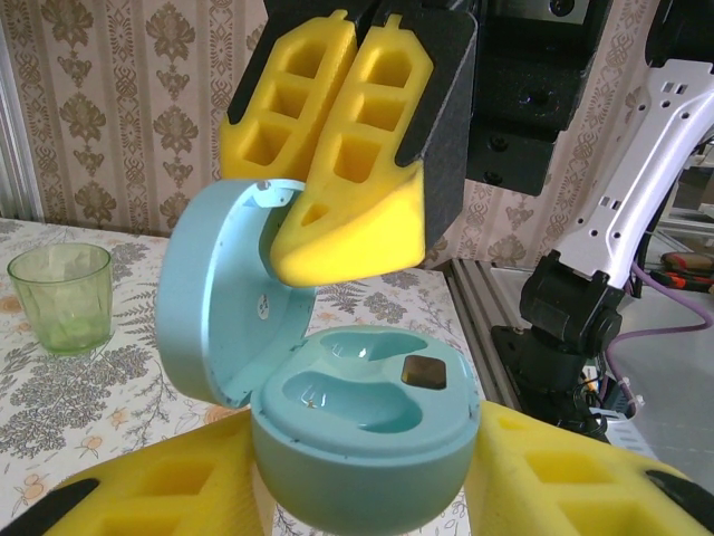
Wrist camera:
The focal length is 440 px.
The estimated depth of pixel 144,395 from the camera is 16 inches.
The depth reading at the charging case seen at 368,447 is 2 inches.
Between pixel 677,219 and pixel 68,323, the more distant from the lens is pixel 677,219.
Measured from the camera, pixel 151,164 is 27 inches away.
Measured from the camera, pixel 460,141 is 4 inches away.
